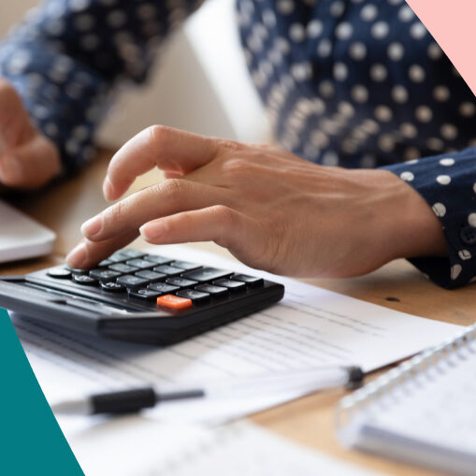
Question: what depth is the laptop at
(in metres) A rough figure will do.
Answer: 0.72 m.

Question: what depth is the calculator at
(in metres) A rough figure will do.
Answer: 0.54 m.

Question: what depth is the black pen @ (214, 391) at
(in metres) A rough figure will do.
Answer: 0.45 m.

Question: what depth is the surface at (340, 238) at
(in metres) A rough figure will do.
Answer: 0.60 m.

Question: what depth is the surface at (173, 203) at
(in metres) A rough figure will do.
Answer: 0.59 m.

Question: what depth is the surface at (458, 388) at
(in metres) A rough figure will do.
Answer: 0.43 m.

